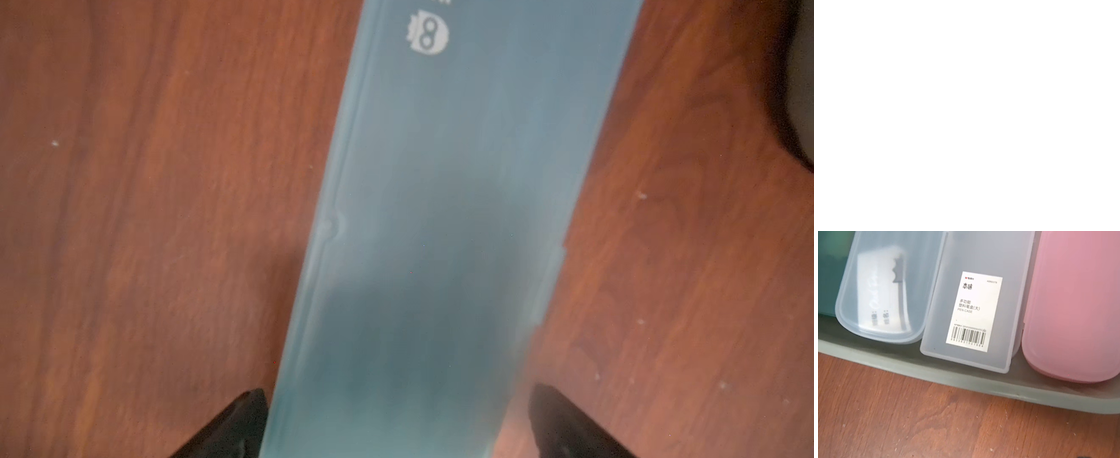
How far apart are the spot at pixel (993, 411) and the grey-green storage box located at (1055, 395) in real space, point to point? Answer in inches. ~3.0 inches.
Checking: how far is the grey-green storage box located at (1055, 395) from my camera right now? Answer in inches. ~5.8 inches.
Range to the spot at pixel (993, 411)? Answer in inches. ~8.3 inches.
